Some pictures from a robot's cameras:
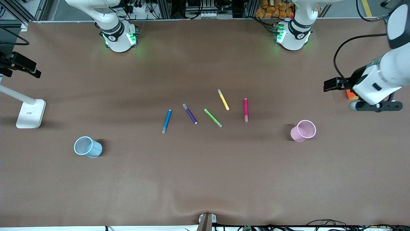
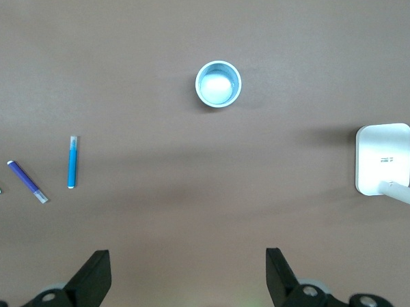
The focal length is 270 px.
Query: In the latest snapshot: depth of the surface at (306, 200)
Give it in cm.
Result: 65.0 centimetres
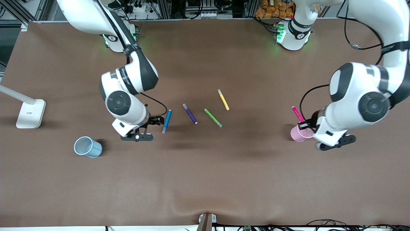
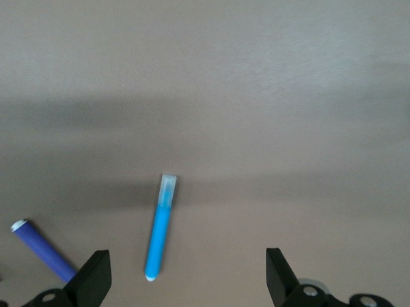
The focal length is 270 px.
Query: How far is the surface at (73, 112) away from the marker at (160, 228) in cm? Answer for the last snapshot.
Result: 15.6 centimetres
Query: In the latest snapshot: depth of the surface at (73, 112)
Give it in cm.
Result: 27.3 centimetres
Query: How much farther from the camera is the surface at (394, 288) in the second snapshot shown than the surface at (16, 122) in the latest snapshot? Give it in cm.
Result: 40.6 centimetres
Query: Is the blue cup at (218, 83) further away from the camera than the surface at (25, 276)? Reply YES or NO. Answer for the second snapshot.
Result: NO
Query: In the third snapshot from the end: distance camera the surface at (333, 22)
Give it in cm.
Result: 58.1 centimetres
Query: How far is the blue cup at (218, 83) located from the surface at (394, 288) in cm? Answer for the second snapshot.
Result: 69.6 centimetres
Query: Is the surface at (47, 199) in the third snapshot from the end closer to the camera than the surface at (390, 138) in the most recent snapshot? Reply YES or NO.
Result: NO
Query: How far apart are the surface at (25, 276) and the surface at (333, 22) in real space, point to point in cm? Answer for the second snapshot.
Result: 100.4 centimetres
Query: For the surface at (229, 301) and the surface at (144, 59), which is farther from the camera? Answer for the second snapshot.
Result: The surface at (229, 301)
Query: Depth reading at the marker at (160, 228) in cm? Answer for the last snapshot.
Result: 30.0 centimetres
